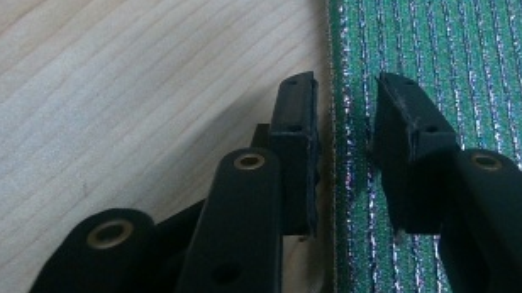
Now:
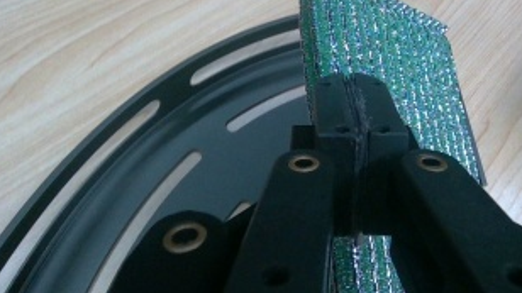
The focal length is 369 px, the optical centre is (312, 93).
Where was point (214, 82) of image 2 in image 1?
out of view
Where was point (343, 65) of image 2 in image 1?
moved
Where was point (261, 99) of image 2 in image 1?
out of view
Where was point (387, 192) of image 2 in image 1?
on the gripper
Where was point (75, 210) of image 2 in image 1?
out of view
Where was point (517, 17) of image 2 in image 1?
out of view
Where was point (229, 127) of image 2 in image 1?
out of view
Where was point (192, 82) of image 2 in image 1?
out of view
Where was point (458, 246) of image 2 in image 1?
on the gripper
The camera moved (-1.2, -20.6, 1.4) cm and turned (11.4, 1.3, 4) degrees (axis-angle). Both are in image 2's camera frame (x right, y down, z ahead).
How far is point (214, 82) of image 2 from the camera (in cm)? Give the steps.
Same point in image 1: out of view, so can't triangulate
Depth ≈ 22.6 cm
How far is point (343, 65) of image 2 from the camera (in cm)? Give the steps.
Same point in image 1: it moved, so can't triangulate
Depth ≈ 13.5 cm
